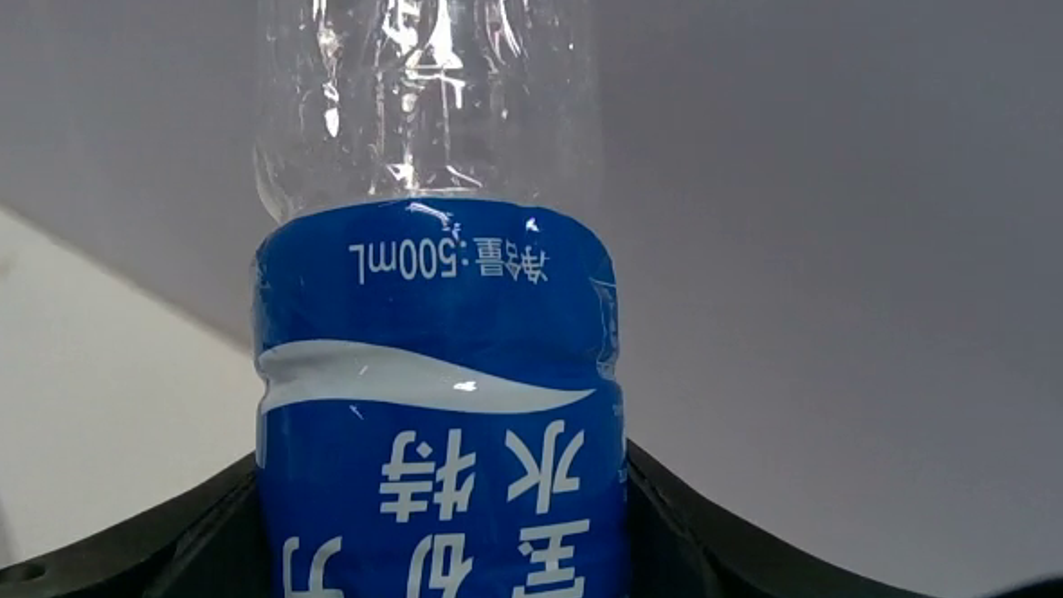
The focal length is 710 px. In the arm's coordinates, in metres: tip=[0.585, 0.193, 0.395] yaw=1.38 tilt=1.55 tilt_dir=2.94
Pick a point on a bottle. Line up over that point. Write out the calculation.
Bottle: at (444, 442)
Going straight down, the gripper lands at: (457, 449)
Offset right in the image ≈ -0.010 m
Offset up in the image ≈ -0.027 m
Image right, in the arm's axes = (cos(yaw), sin(yaw)) = (cos(1.38), sin(1.38)) = (0.190, 0.982)
Image up, in the arm's axes = (-sin(yaw), cos(yaw)) = (-0.982, 0.190)
Move = offset right × image right + offset up × image up = -0.010 × (0.190, 0.982) + (-0.027) × (-0.982, 0.190) = (0.025, -0.015) m
Target = tip + move = (0.585, 0.193) + (0.025, -0.015) = (0.610, 0.178) m
Length of the move = √(0.025² + (-0.015)²) = 0.029 m
Lined up before moving (within 0.02 m)? 0.029 ≥ 0.02, so no
